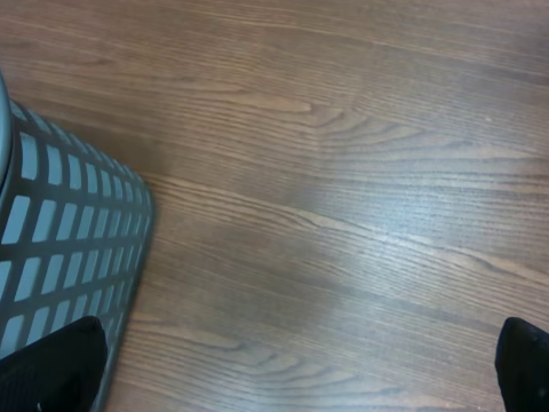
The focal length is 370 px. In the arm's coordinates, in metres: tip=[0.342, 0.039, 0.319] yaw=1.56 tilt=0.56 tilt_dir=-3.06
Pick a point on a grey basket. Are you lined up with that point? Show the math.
Grey basket: at (46, 269)
Going straight down, the gripper lands at: (309, 265)
Error right in the picture: about -0.166 m
Error up in the picture: about 0.005 m
Picture right, in the arm's axes = (cos(yaw), sin(yaw)) = (cos(1.56), sin(1.56)) = (0.011, 1.000)
Picture up, in the arm's axes = (-sin(yaw), cos(yaw)) = (-1.000, 0.011)
Move = error right * picture right + error up * picture up = -0.166 * (0.011, 1.000) + 0.005 * (-1.000, 0.011) = (-0.007, -0.166) m
Target = tip + move = (0.342, 0.039) + (-0.007, -0.166) = (0.335, -0.127) m
Length of the move = sqrt((-0.007)^2 + (-0.166)^2) = 0.166 m
Lined up (within 0.02 m)? 0.166 >= 0.02, so no
